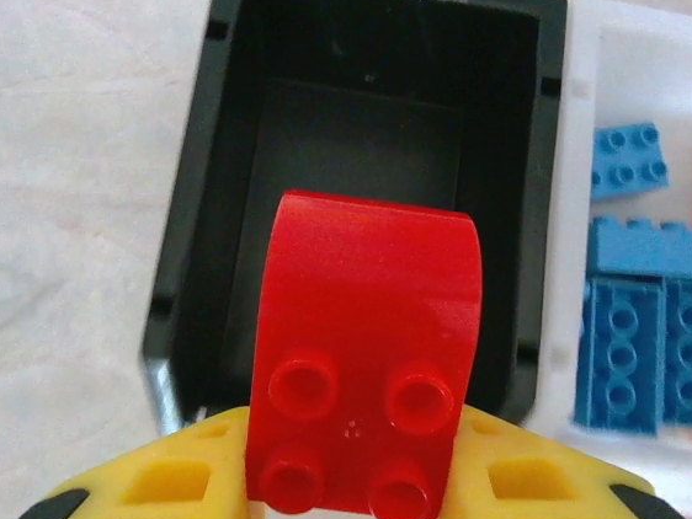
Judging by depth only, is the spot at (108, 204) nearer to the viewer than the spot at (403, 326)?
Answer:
no
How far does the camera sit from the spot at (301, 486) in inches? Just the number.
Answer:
2.8
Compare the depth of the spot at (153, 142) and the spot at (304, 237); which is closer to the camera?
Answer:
spot at (304, 237)
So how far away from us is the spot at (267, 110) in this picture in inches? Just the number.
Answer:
9.1
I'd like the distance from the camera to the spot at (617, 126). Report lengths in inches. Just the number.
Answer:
9.1
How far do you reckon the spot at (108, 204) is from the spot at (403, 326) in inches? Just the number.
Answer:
7.9
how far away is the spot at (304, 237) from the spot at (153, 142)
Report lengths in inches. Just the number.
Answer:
7.5
